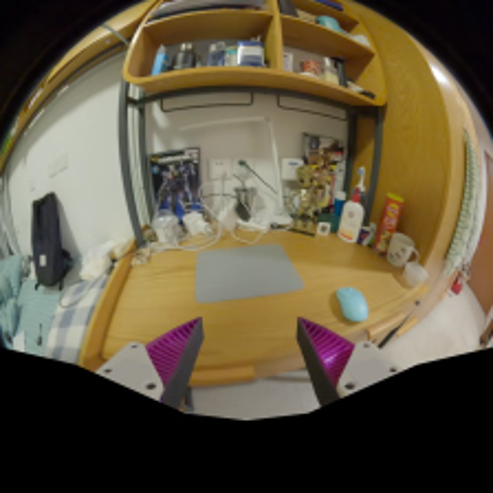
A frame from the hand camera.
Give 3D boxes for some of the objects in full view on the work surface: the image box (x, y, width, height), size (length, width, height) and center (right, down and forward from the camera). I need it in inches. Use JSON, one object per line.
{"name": "blue computer mouse", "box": [337, 288, 31, 33], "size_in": [3.3, 2.5, 1.3], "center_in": [9.3, 5.3, 14.6]}

